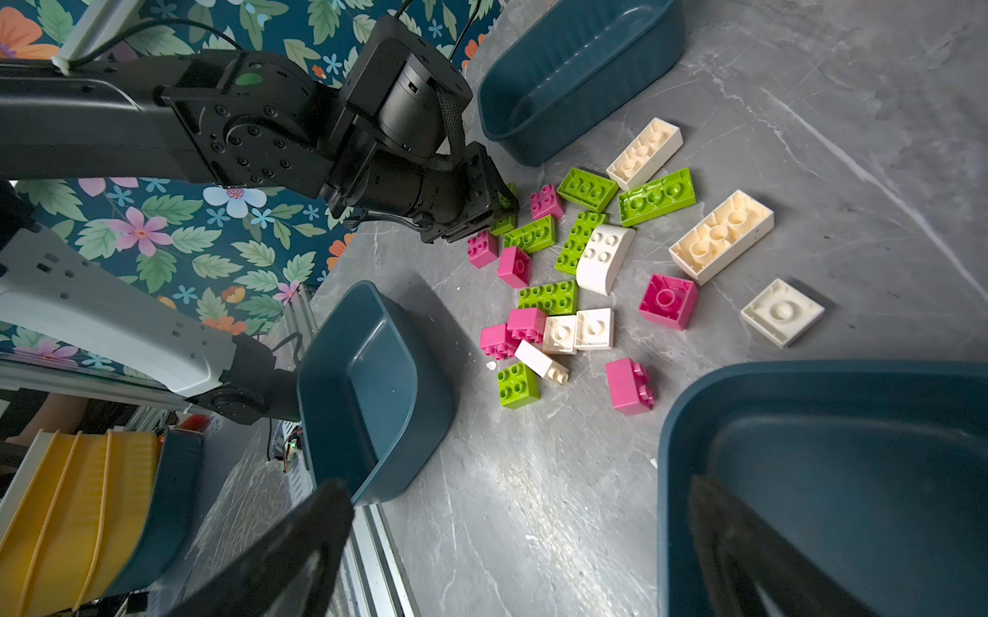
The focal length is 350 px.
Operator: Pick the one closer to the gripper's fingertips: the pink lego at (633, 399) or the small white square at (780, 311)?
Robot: the pink lego
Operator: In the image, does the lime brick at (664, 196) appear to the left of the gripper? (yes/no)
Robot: no
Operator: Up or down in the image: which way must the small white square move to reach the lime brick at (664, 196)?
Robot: up
